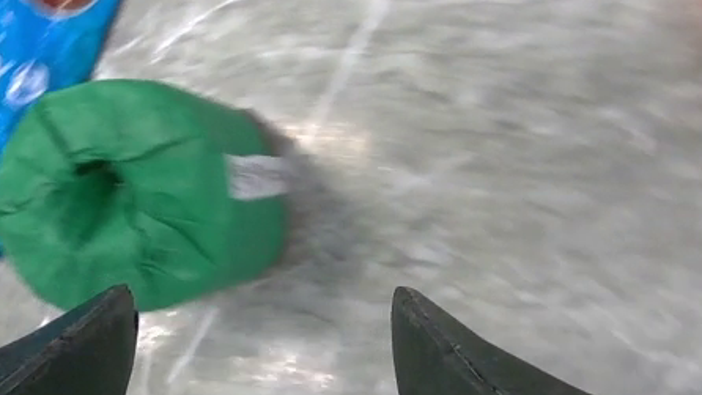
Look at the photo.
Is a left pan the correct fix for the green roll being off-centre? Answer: yes
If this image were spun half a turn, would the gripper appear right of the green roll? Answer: no
